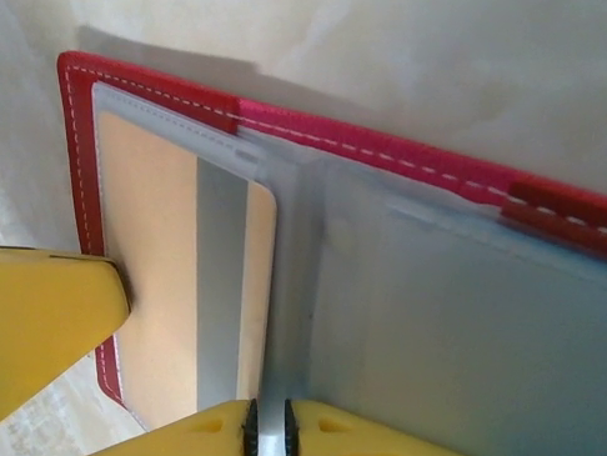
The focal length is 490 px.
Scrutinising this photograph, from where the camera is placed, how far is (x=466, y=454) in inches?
2.86

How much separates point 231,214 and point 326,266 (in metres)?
0.019

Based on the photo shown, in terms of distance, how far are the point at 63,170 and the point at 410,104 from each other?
0.379 ft

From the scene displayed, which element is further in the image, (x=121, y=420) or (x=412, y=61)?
(x=121, y=420)

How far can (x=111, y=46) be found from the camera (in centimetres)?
10.5

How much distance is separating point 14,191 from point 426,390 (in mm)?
168

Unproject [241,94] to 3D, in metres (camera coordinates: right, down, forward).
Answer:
(-0.011, -0.023, 0.083)

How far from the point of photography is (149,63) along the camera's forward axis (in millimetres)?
98

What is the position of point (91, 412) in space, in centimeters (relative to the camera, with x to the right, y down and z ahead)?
(-8.9, 7.7, 19.8)

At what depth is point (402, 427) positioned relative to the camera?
0.078m

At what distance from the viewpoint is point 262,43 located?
3.02 inches

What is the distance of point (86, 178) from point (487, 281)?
0.096 meters

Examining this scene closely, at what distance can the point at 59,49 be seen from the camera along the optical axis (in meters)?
0.121

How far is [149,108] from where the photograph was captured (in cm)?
9.2

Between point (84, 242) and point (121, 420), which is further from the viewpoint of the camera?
point (121, 420)

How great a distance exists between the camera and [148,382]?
12.7 cm

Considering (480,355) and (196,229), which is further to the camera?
(196,229)

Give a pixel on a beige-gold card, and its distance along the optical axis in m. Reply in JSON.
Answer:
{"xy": [151, 257], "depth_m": 0.105}
